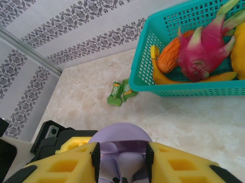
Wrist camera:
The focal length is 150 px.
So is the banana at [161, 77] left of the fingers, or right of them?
right
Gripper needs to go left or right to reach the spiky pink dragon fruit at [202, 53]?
right
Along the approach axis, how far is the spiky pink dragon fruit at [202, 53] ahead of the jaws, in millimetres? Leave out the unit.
244
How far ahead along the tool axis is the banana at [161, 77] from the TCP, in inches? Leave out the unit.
11.9
